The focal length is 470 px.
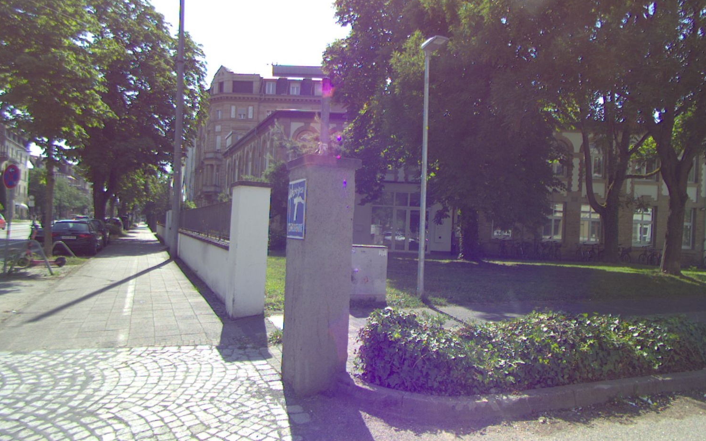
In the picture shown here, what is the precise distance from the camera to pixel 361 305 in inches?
313

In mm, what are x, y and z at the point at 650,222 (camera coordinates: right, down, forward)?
(17132, 108, 27002)

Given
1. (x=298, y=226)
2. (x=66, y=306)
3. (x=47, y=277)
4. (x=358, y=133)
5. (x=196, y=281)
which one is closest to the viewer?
(x=298, y=226)

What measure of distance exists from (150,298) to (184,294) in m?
0.62

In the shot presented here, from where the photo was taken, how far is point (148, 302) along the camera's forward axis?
7687mm

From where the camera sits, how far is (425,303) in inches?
327

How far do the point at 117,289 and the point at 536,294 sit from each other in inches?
330

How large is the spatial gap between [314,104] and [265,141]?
2747cm

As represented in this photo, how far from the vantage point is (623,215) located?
88.5 ft

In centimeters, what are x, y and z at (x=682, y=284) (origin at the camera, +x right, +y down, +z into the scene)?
(838, 156, 1192)

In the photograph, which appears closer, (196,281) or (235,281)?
(235,281)

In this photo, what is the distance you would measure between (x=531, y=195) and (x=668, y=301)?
6.29 metres

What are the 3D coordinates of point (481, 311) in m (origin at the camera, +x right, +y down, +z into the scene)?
(2.12, 1.45, 7.71)

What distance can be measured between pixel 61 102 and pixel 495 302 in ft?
48.7

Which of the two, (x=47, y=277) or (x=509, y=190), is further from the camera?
(x=509, y=190)

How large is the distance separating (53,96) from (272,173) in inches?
384

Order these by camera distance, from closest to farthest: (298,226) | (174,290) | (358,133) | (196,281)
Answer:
1. (298,226)
2. (174,290)
3. (196,281)
4. (358,133)

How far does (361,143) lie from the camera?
792 inches

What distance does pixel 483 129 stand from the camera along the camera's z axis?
11.8 meters

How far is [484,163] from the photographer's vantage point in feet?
47.8

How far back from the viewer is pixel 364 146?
2050 cm

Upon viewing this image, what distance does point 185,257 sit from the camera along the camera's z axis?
45.0 feet
